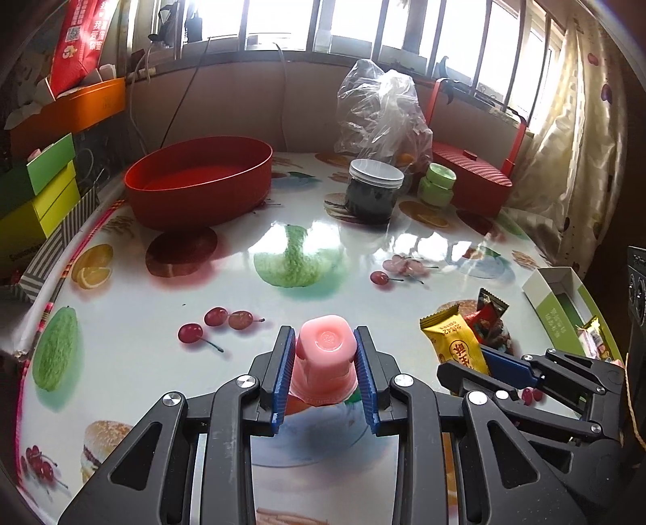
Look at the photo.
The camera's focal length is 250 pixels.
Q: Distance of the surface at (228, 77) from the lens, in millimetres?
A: Roughly 358 millimetres from the viewpoint.
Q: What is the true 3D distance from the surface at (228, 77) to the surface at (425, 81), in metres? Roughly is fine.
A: It's about 0.43 metres.
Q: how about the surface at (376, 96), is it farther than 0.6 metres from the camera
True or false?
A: false
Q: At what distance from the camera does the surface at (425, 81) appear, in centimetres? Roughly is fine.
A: That's 40 centimetres.
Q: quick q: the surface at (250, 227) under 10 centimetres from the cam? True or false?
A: false
